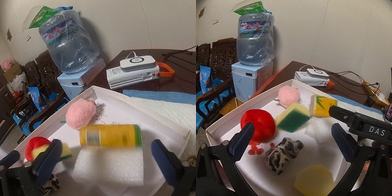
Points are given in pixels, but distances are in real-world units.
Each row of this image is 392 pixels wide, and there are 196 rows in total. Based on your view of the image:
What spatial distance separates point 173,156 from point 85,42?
0.65 metres

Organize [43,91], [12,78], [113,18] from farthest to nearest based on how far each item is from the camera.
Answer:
1. [12,78]
2. [43,91]
3. [113,18]

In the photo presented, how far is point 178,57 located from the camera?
35.8 cm

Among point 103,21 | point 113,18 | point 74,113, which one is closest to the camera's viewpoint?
point 74,113

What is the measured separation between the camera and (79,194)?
128mm

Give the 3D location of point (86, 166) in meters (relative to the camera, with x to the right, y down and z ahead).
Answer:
(-0.017, 0.089, 0.128)

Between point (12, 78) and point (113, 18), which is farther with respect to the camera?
point (12, 78)

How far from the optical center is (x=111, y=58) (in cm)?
73.2

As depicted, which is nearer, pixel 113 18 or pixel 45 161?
pixel 45 161

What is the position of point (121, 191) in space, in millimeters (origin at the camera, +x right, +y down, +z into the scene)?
(31, 131, 116)

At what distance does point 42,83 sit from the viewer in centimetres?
135.6

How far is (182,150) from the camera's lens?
9.9 cm

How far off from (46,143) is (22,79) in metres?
1.88

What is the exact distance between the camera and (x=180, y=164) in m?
0.06

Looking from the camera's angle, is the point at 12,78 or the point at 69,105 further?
the point at 12,78

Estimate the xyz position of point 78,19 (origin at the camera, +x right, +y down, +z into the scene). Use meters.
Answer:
(-0.120, -0.455, 0.534)

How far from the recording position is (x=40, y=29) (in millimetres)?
502

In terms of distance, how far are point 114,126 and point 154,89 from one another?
167 millimetres

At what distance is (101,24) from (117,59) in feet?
0.99

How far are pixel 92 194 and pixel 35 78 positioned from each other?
1.65 metres

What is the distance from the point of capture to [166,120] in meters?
0.15

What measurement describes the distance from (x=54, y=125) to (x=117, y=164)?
0.646ft

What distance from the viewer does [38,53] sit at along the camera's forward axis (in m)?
1.19
